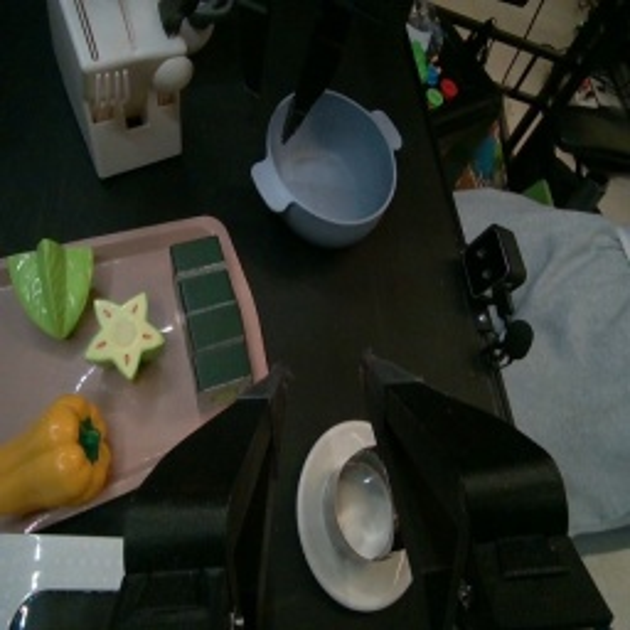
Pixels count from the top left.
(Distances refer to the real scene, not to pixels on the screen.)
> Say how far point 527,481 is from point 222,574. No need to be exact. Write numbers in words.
Fifty-eight millimetres.
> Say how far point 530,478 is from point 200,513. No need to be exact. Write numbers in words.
Sixty-two millimetres.
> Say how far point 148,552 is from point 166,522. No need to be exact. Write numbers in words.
Five millimetres.
